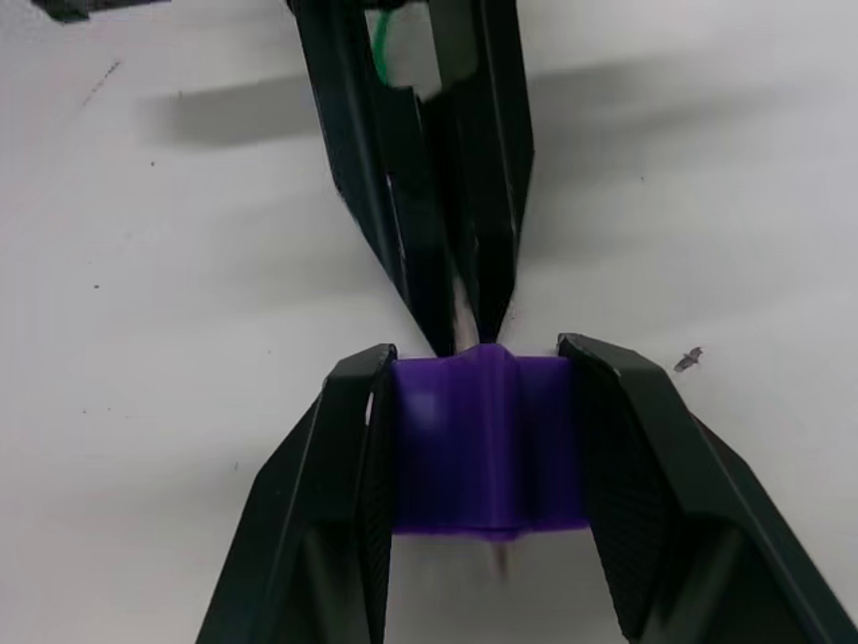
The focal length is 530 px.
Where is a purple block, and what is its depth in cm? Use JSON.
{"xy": [481, 447], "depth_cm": 7.9}
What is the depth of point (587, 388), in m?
0.08
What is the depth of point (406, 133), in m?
0.08
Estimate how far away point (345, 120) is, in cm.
8.4
